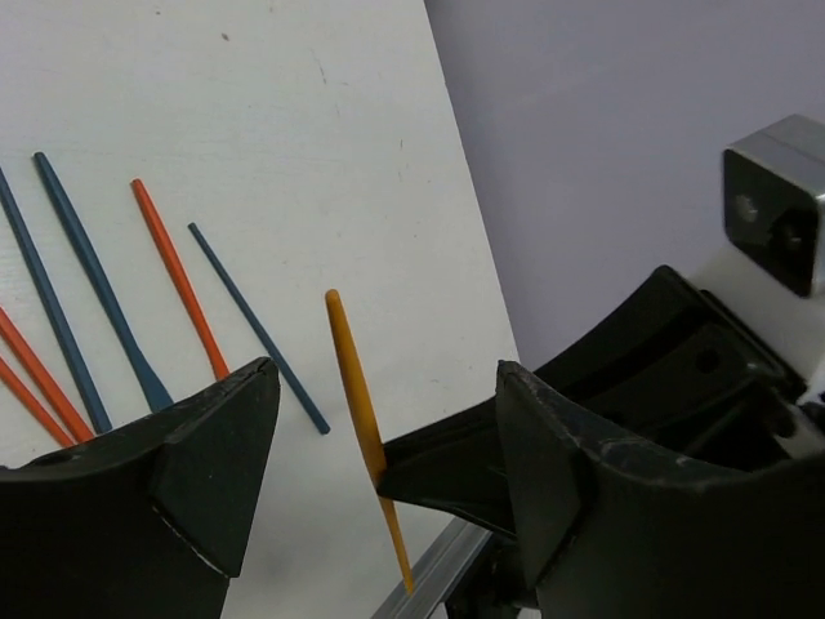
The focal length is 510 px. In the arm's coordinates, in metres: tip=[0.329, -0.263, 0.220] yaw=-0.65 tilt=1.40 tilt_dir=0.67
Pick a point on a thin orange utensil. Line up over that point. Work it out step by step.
Thin orange utensil: at (156, 226)
Spot straight below the gripper: (360, 375)
Error right in the image: about 0.018 m, ignoring height (the point only appears left of the landing spot because of the viewpoint)
Error up in the image: about 0.128 m
Image right, in the arm's axes = (cos(yaw), sin(yaw)) = (cos(-0.65), sin(-0.65)) = (0.796, -0.605)
Image up, in the arm's axes = (-sin(yaw), cos(yaw)) = (0.605, 0.796)
Move = error right * image right + error up * image up = 0.018 * (0.796, -0.605) + 0.128 * (0.605, 0.796) = (0.092, 0.091) m
Goal = tip + move = (0.329, -0.263) + (0.092, 0.091) = (0.421, -0.172) m
Distance to move = sqrt(0.092^2 + 0.091^2) = 0.129 m
Lined up already (within 0.02 m)? 0.129 >= 0.02, so no
